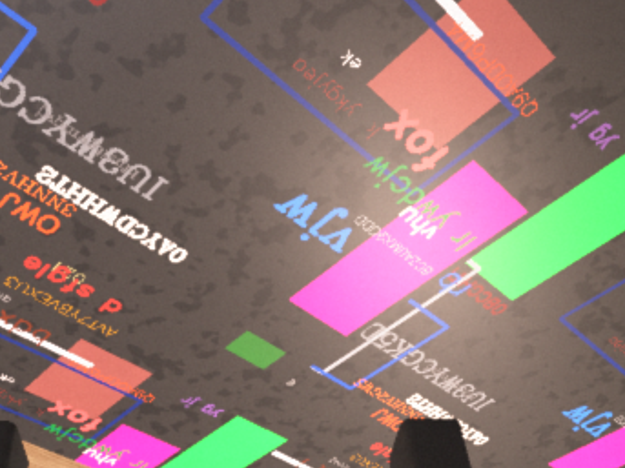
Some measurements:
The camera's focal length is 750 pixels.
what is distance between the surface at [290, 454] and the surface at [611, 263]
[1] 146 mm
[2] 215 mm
[2]
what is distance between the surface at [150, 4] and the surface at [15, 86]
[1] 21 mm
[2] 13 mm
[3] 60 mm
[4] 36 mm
[3]
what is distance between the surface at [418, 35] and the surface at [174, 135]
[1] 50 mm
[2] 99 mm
[2]
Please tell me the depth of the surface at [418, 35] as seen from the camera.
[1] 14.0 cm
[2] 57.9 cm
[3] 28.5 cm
[3]
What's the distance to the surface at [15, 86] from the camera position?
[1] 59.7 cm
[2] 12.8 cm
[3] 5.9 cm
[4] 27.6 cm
[4]
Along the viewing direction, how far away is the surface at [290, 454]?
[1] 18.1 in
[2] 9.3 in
[1]
